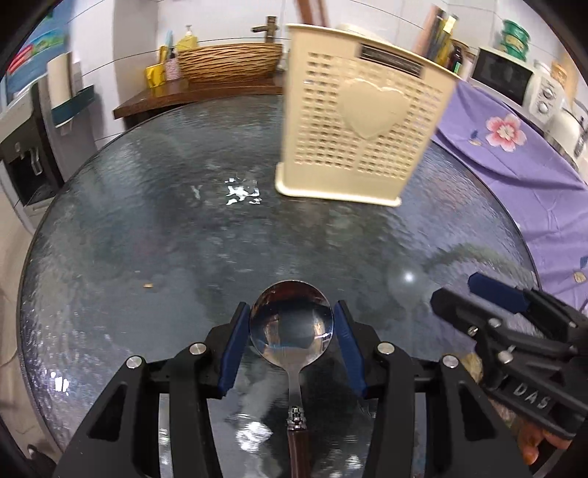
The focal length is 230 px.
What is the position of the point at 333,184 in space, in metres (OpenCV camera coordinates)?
(0.038, -0.060, 0.206)

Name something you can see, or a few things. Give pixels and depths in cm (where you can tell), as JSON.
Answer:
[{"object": "woven basket", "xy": [228, 61], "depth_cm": 48.4}, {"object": "small crumb", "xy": [148, 286], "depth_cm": 14.1}, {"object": "round textured glass table", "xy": [147, 228]}, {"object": "steel spoon", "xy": [291, 325], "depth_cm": 11.2}, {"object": "cream perforated utensil holder", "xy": [358, 118], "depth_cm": 14.9}]

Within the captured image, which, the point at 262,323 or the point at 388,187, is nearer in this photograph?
the point at 262,323

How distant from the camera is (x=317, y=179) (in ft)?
0.663

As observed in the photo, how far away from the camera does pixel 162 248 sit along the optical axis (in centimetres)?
16.3

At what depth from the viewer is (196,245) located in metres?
0.169

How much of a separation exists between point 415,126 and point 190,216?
213 mm

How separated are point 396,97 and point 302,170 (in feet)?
0.345

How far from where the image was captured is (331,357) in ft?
0.414

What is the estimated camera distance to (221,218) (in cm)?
18.9

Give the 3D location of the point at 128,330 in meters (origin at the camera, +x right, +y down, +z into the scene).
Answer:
(-0.115, 0.057, 0.118)

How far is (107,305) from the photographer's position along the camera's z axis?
125 millimetres

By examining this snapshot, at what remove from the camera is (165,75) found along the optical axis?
2.079ft

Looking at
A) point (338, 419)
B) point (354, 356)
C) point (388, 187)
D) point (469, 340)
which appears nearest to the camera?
point (354, 356)

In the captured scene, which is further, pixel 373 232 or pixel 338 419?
pixel 373 232

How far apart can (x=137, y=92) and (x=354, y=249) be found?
100.2 cm

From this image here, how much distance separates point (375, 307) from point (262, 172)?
0.178m

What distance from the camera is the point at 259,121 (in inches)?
13.46
